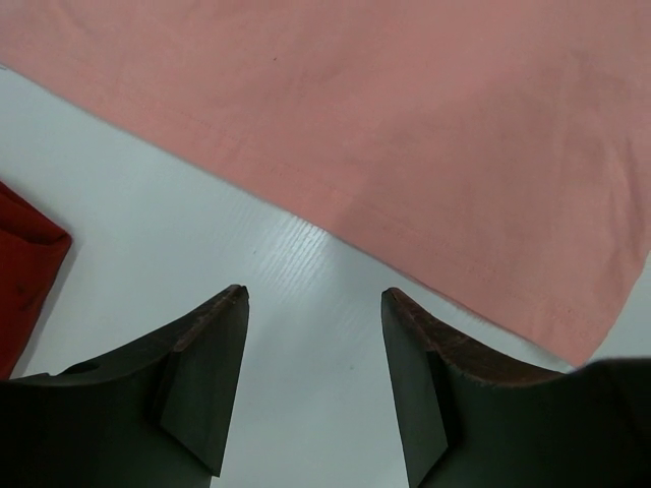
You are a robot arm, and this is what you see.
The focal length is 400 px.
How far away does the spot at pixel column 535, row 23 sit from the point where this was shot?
Along the camera's viewing axis, the spot at pixel column 535, row 23 is 0.194 m out.
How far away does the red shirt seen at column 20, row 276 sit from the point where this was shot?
Along the camera's viewing axis, the red shirt seen at column 20, row 276 is 0.236 m out.
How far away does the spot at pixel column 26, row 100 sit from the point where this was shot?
Along the camera's viewing axis, the spot at pixel column 26, row 100 is 0.250 m out.
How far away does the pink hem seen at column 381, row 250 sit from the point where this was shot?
Along the camera's viewing axis, the pink hem seen at column 381, row 250 is 0.225 m out.
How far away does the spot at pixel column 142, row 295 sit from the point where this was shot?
Along the camera's viewing axis, the spot at pixel column 142, row 295 is 0.257 m out.
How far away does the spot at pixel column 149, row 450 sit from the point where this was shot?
Along the camera's viewing axis, the spot at pixel column 149, row 450 is 0.069 m out.
